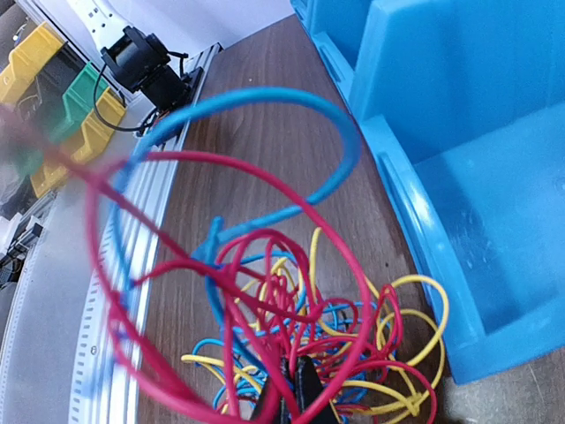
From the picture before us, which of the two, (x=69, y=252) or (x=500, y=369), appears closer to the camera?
(x=500, y=369)

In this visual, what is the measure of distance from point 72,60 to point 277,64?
0.497 meters

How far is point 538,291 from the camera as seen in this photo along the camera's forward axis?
11.6cm

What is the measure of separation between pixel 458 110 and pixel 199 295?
0.231m

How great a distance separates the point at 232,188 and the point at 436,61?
0.664 ft

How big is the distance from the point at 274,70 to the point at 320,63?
0.071 meters

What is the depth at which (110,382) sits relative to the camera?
0.218 metres

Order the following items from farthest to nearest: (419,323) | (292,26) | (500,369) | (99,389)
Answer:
(292,26) → (99,389) → (419,323) → (500,369)

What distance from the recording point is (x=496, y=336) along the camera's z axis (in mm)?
65

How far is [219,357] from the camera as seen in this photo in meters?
0.189

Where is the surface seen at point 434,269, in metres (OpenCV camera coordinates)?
(0.058, 0.023, 0.106)

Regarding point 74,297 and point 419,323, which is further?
point 74,297

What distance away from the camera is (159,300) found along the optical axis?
0.245 meters

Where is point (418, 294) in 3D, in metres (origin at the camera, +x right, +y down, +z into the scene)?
(0.074, 0.047, 0.153)

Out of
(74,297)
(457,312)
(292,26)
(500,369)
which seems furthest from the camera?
(292,26)

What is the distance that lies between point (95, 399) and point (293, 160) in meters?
0.307

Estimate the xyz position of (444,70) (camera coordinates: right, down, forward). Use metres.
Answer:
(0.088, -0.078, 0.138)

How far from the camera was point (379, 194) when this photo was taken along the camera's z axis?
200 millimetres

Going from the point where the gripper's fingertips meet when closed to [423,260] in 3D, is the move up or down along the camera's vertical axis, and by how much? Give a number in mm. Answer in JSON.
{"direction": "up", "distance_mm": 33}

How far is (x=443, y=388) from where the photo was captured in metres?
0.119

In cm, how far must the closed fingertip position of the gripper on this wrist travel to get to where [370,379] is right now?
7.1

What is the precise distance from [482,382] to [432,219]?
91mm

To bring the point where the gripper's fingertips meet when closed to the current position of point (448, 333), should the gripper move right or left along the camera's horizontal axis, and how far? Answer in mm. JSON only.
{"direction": "right", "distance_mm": 57}

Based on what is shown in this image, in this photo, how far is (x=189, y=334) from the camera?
211mm

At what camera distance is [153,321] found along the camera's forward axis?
236 mm

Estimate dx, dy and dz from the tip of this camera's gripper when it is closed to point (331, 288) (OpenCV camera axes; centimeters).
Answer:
(2.6, -0.6, 8.8)

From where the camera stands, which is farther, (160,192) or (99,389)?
(160,192)
